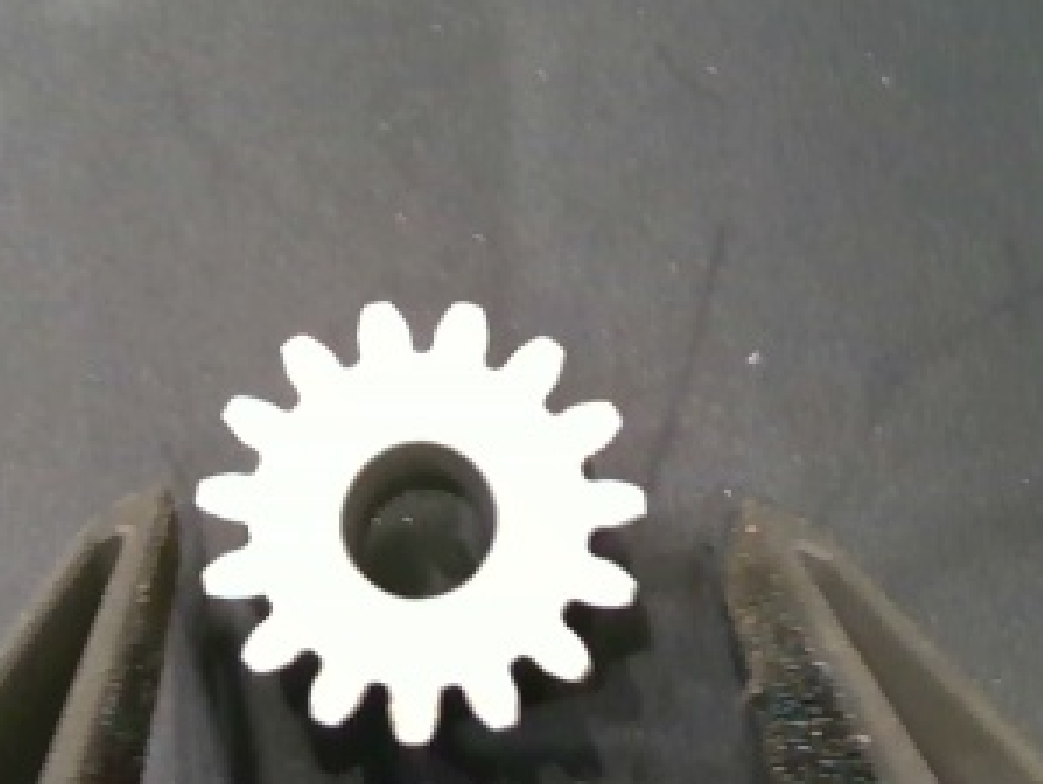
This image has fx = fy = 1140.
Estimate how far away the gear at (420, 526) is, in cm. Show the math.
True size ~ 3.8 cm
Endpoints: (412, 744), (427, 352)
Apparent size = sqrt((427 - 412)**2 + (744 - 352)**2) = 392 px
Distance = focal length * true size / apparent size = 1140 * 3.8 / 392 = 11.1 cm
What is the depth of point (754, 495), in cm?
13.1
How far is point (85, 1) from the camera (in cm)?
13.9
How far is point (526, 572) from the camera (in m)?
0.108
